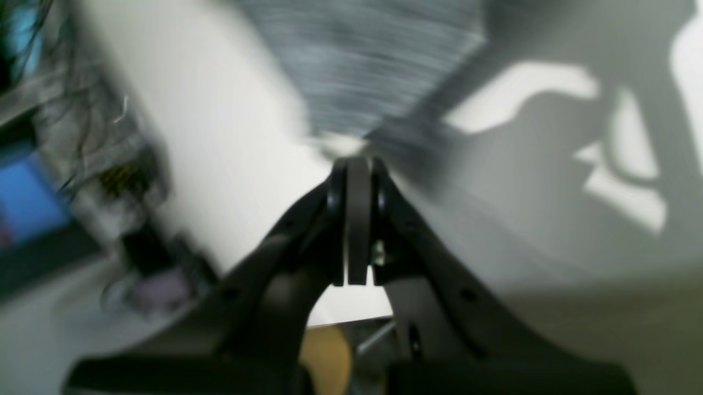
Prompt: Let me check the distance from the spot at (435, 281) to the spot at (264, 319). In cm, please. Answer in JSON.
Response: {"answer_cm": 4}

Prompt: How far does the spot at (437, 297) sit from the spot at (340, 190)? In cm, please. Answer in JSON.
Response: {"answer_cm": 5}

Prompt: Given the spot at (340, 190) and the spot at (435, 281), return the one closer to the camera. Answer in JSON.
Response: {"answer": "spot at (435, 281)"}

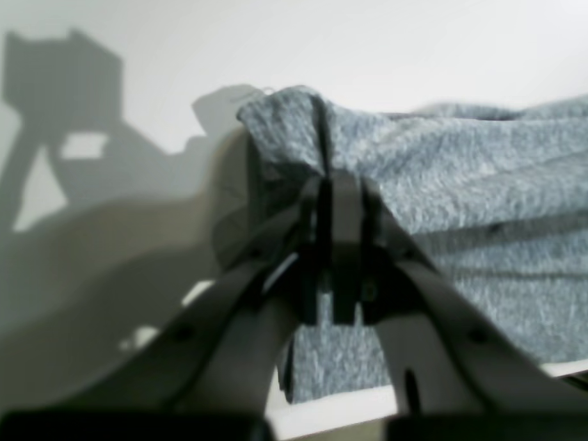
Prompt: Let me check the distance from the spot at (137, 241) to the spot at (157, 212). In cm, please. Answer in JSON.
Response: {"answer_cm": 2}

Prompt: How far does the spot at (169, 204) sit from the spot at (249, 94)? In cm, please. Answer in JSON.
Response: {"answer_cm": 7}

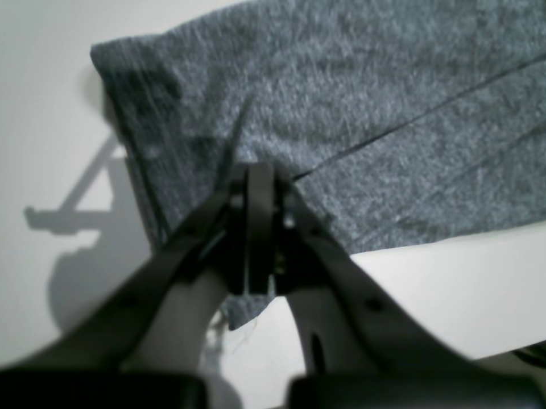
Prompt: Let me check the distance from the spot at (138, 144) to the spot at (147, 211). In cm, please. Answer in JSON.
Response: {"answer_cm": 4}

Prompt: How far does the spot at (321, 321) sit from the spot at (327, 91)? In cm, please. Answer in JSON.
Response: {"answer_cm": 15}

